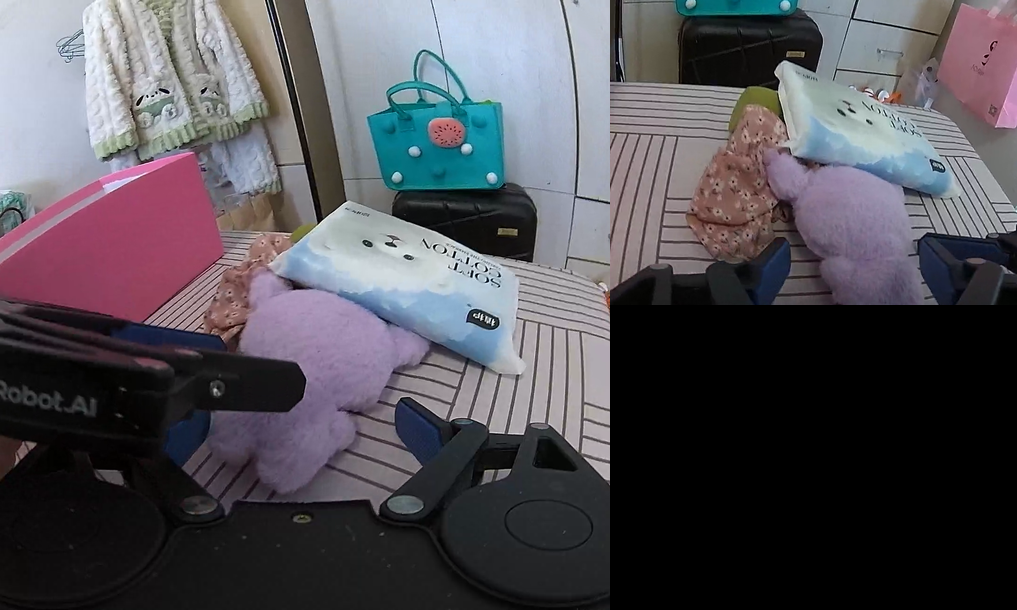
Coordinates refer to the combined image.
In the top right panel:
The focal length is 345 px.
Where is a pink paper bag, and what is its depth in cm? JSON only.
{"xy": [993, 74], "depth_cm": 79.5}
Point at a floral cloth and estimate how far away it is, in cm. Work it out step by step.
Position in the image: (740, 185)
Opposite edges: (706, 166), (778, 202)
Size in the image = √((778 − 706)² + (202 − 166)²) = 80 px
True size ≈ 4.4 cm
Distance from the camera = focal length × true size ÷ size in the image = 345 × 4.4 ÷ 80 = 19.0 cm
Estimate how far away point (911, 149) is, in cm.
24.4
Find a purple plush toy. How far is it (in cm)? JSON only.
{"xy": [850, 217], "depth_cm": 17.6}
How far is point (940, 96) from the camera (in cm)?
110.5
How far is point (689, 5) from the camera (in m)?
0.658
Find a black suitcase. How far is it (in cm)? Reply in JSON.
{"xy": [749, 47], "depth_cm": 73.6}
